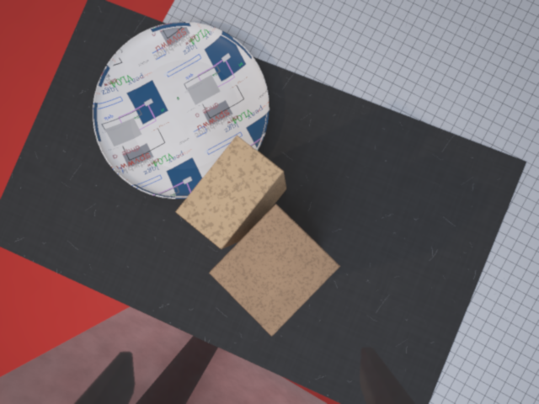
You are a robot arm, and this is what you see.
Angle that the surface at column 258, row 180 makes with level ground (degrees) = 0
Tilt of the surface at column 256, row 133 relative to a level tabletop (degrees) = 26
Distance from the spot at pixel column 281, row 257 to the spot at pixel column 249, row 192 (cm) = 7
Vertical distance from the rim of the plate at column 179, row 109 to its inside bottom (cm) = 2
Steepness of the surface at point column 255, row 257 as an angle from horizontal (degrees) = 0
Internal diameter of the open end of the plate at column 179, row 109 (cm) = 25
